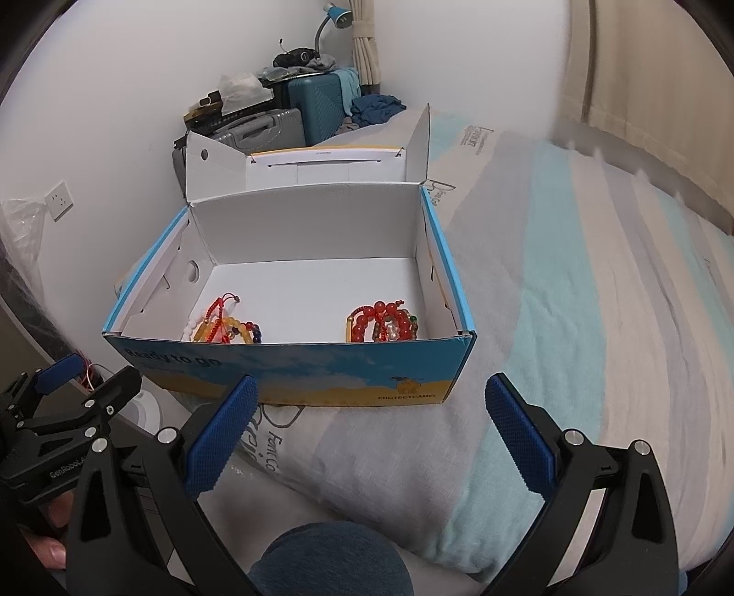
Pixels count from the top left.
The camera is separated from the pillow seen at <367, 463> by 230mm.
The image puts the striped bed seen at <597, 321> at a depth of 320mm.
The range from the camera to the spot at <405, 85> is 1048mm.
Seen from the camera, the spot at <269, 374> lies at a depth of 211mm.
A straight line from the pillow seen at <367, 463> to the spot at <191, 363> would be 183mm long.
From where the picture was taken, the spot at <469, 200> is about 560mm away.
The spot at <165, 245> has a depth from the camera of 284mm.
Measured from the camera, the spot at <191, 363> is 204mm away.
